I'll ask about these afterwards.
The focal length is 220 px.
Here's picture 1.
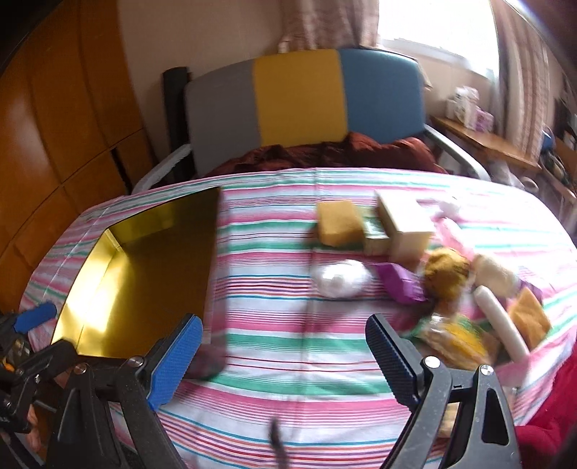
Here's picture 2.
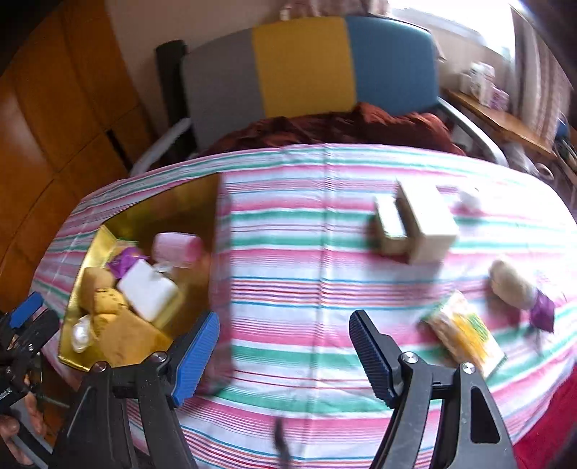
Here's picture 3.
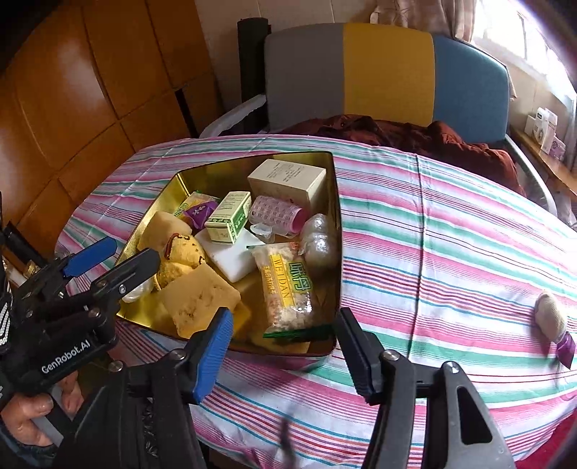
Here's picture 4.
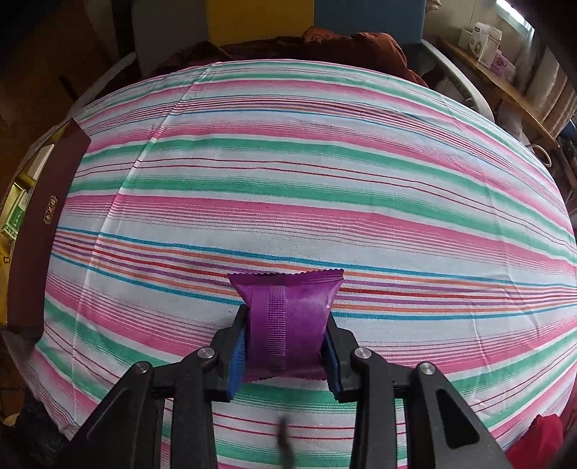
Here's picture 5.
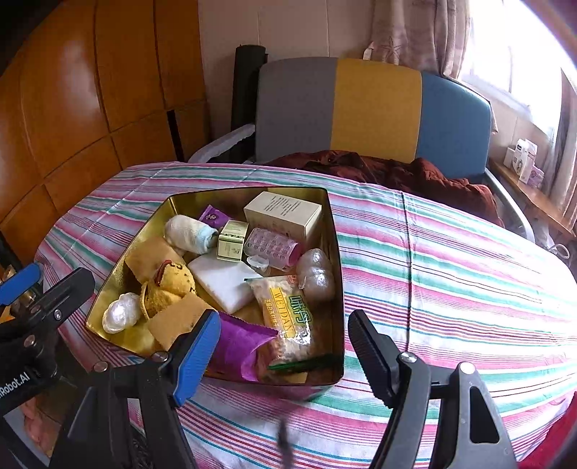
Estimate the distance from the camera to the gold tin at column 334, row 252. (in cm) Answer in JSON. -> {"estimate_cm": 23.9}
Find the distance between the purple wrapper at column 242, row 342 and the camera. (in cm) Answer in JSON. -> {"estimate_cm": 16.6}
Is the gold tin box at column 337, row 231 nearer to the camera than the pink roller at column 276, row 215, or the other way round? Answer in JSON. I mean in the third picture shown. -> {"estimate": "gold tin box"}
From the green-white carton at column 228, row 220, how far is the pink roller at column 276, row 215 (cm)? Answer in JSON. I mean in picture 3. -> {"estimate_cm": 5.9}
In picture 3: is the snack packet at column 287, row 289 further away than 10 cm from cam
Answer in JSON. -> {"estimate": true}
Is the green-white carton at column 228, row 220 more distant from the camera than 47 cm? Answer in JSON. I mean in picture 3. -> {"estimate": false}
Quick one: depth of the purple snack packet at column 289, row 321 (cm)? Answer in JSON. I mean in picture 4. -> {"estimate_cm": 9.3}
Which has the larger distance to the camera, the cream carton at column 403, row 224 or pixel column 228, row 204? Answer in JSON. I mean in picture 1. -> {"estimate": "pixel column 228, row 204"}
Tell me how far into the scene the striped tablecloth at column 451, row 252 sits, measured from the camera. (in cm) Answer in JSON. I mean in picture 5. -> {"estimate_cm": 29.7}
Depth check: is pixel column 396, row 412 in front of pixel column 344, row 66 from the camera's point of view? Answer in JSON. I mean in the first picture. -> {"estimate": true}
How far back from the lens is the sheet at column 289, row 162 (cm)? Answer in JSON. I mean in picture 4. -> {"estimate_cm": 17.1}
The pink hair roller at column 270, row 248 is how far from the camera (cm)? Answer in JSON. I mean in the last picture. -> {"estimate_cm": 27.1}
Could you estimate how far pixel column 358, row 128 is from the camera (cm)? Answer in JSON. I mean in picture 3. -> {"estimate_cm": 57.2}
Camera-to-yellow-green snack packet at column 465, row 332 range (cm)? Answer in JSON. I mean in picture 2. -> {"estimate_cm": 14.7}
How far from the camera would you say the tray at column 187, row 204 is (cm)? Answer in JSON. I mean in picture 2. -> {"estimate_cm": 33.8}
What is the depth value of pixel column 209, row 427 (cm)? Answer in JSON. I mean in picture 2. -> {"estimate_cm": 15.3}
